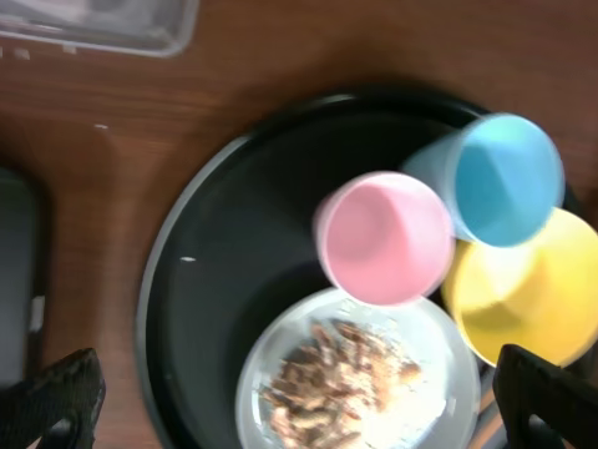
Are the gripper's fingertips right or left of the black tray seen at 233,267 from this viewpoint?
(A) left
(B) right
B
Keeping the blue cup where it is, which way must the black tray seen at 233,267 be moved to reach it, right or left?
(A) right
(B) left
A
Within the camera frame, is the black tray seen at 233,267 situated up or down from the blue cup?
(A) down
(B) up
A
